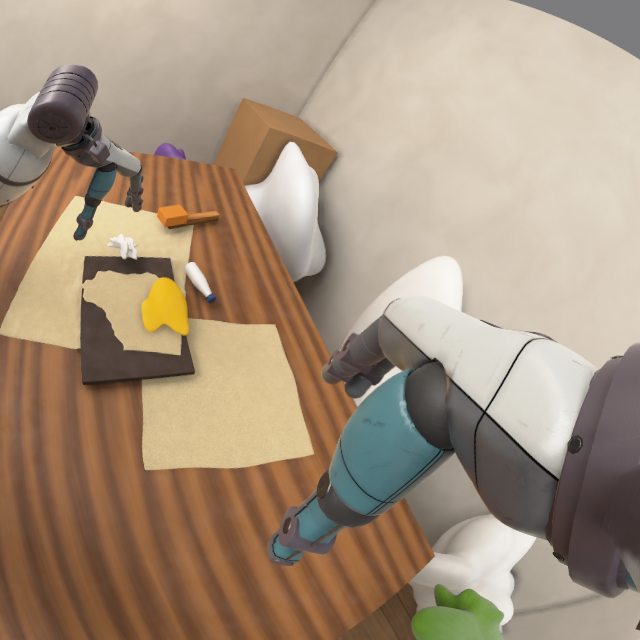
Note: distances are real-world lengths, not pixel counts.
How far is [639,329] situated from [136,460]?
146.5 centimetres

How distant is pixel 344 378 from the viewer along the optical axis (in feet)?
0.761

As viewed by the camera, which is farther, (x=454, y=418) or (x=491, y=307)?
(x=491, y=307)

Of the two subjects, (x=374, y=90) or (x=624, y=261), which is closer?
(x=624, y=261)

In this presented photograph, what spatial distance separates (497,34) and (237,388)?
1881 mm

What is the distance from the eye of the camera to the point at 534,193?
3.092 ft

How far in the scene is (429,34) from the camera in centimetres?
114.5

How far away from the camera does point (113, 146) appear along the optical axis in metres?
0.336

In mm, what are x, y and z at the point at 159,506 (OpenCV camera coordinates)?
(-276, 321, 416)

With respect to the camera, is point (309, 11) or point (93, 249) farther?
point (309, 11)

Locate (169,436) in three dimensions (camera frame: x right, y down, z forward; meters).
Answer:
(-0.284, 0.220, 0.508)

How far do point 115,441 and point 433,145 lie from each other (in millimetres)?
1631

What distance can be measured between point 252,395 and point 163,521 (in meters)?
0.337

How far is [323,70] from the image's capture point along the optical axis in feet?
5.892

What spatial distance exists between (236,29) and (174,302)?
1.941m

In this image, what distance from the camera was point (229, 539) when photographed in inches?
17.27

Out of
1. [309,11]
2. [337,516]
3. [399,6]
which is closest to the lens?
[337,516]

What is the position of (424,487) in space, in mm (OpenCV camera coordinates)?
(539, 864, 1374)

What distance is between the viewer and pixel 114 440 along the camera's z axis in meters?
0.443

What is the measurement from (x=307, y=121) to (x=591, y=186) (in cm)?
193.4

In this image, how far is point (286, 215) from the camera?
1.302 meters

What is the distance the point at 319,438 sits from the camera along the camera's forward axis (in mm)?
682

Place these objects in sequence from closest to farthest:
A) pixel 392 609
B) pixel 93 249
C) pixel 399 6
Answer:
1. pixel 93 249
2. pixel 392 609
3. pixel 399 6
